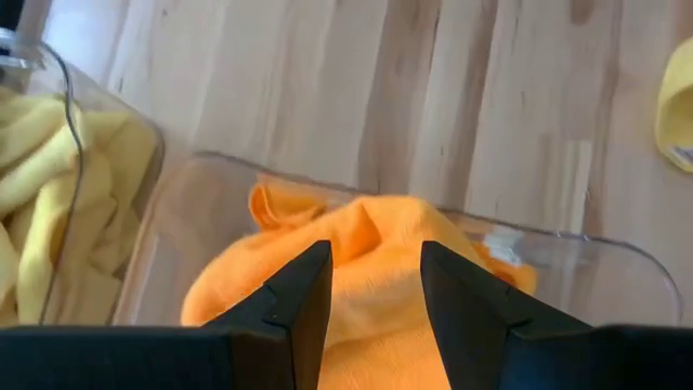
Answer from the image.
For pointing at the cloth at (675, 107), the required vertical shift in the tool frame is up.
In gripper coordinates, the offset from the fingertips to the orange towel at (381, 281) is 0.3 in right, 2.0 in down and 2.6 in forward.
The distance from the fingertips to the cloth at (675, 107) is 10.5 in.
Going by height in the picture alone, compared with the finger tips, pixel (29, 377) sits lower.
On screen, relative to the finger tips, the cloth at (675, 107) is higher.
